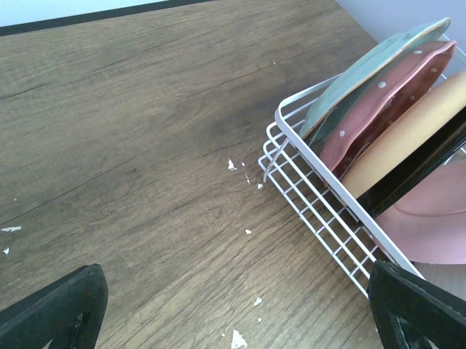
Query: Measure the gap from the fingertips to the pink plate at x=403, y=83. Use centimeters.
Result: Approx. 23.4 centimeters
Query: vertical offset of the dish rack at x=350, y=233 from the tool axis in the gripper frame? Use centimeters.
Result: Down by 11.5 centimeters
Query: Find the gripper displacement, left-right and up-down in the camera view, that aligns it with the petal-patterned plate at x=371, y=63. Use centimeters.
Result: Right by 12.2 centimeters, then up by 5.7 centimeters
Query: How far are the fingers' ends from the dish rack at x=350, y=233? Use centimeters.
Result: Approx. 25.0 centimeters
